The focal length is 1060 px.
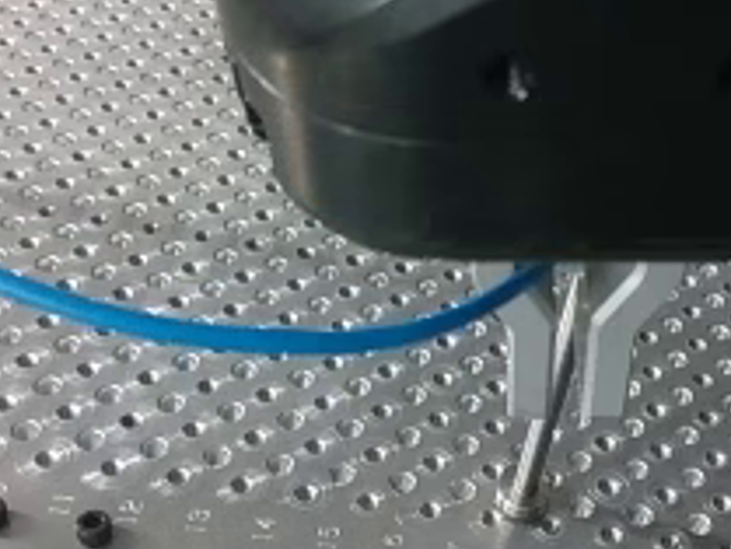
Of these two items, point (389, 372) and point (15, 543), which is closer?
point (15, 543)

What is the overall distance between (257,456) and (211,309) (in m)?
0.073

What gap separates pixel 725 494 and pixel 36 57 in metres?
0.371

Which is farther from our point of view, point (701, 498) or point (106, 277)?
point (106, 277)

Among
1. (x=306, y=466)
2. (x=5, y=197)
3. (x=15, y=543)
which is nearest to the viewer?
(x=15, y=543)

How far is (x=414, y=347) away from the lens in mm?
396

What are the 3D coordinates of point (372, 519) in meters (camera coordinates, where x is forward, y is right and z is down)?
(0.333, 0.002, 0.077)

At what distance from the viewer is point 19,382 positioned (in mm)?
366

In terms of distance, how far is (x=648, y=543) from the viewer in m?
0.334

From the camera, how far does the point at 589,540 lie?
333 millimetres

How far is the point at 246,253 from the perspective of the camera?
42.9 centimetres

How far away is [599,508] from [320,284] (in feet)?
0.463

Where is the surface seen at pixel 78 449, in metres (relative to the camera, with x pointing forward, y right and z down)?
(0.346, -0.090, 0.055)

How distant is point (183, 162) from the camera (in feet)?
1.551

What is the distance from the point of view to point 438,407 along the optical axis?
1.225ft

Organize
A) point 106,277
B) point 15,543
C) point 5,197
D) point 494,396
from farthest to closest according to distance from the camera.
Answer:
point 5,197
point 106,277
point 494,396
point 15,543

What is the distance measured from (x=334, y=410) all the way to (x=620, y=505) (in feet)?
0.337

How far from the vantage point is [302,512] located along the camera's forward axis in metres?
0.334

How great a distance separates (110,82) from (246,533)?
0.874 ft

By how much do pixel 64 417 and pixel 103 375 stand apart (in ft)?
0.065

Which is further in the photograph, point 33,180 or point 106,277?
point 33,180

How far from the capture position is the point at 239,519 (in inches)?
12.98

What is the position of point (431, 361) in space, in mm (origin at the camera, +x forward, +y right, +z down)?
(391, 24, 32)
